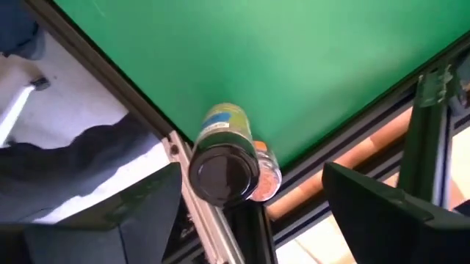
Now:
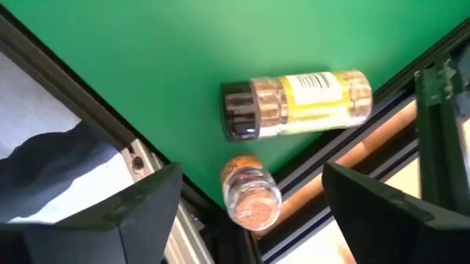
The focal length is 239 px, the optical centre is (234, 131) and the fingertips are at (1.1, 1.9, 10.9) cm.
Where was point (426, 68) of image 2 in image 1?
[430, 72]
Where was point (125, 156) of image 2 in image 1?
[165, 144]
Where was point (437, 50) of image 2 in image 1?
[444, 56]
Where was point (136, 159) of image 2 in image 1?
[173, 146]
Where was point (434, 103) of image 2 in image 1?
[427, 105]
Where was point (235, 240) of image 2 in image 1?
[249, 217]
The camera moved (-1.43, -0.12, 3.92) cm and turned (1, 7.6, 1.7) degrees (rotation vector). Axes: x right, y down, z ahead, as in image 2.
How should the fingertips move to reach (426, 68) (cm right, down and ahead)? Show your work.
Same point in image 1: (430, 72)
Lens distortion: small
Corrected for the turn = (430, 72) rotated by (-1, -7.6, -1.7) degrees = (380, 77)
Disparity in x = 380 - 426 = -46 px
Pixels from centre = 380 - 234 = 146 px
Depth = (focal length * move right - pixels from centre * move ahead) / disparity = (239 * (-1.43) - 146 * 3.92) / (-46) = (-341.77 - 572.32) / (-46) = -914.09 / (-46) = 19.9 cm
Right of the camera ≈ 16.2 cm
Down from the camera ≈ -5.3 cm
Offset = (right, down, depth) - fingertips = (16.2, -5.3, 19.9) - (1.1, 1.9, 10.9) = (15.1, -7.2, 9.0) cm
Between the fingers? no
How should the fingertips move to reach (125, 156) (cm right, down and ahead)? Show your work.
Same point in image 1: (165, 144)
Lens distortion: small
Corrected for the turn = (165, 144) rotated by (-1, -7.6, -1.7) degrees = (129, 152)
Disparity in x = 129 - 125 = 4 px, too small to triangulate
Depth ≈ 19.9 cm
Right of the camera = (x - centre x) * depth / focal length = (125 - 234) * 19.9 / 239 = -9.1 cm
Down from the camera = (y - centre y) * depth / focal length = (156 - 131) * 19.9 / 239 = 2.1 cm
Offset = (right, down, depth) - fingertips = (-9.1, 2.1, 19.9) - (1.1, 1.9, 10.9) = (-10.2, 0.2, 9.0) cm
Between the fingers? no
